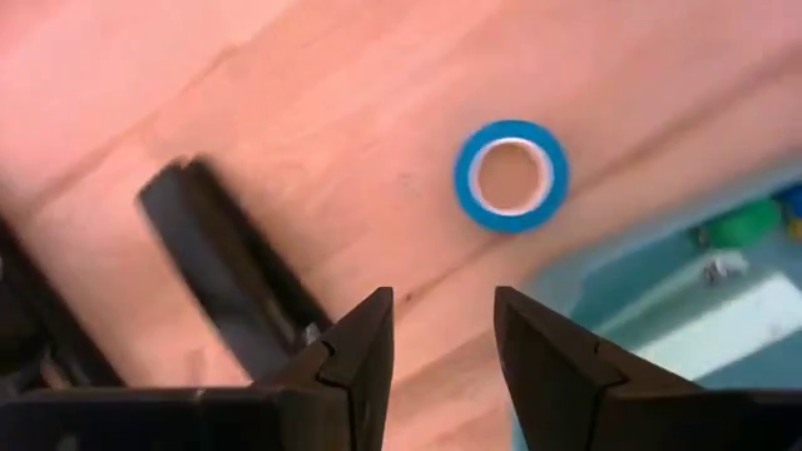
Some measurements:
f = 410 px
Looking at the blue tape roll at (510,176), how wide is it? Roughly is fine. 6 cm
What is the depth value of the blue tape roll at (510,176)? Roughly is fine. 23 cm
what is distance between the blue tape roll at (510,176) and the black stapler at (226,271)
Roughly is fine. 17 cm
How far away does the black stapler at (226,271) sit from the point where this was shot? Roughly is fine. 23 cm
